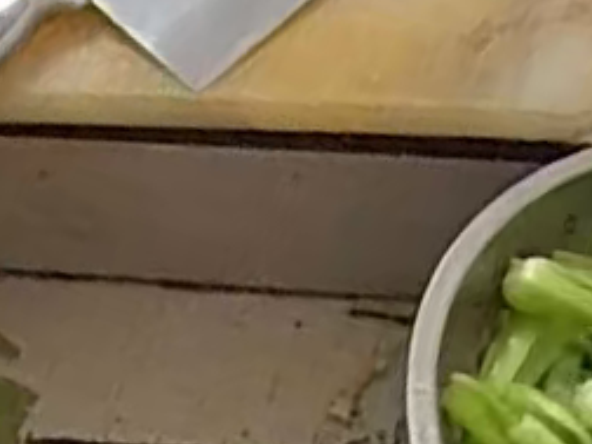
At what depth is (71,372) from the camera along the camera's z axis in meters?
0.639

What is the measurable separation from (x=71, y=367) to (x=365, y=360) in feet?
0.463

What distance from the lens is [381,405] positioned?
24.32 inches

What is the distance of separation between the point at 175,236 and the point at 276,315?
0.065 m

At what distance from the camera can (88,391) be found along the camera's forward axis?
0.632 meters

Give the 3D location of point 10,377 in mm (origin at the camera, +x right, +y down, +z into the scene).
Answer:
(-137, 74, 639)

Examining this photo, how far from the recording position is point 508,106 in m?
0.524

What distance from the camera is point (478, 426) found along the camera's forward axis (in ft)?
1.410

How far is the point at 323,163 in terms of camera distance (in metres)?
0.564

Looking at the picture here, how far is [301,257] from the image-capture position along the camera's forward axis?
628mm

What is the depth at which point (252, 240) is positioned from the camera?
0.619 m

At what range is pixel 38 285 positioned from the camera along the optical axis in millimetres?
664

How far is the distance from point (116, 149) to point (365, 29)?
122mm

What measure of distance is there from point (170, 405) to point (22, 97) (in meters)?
0.173

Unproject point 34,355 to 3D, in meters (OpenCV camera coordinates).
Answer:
(-0.127, 0.065, 0.647)

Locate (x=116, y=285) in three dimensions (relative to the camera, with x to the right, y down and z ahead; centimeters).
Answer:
(-8.9, 3.1, 66.0)
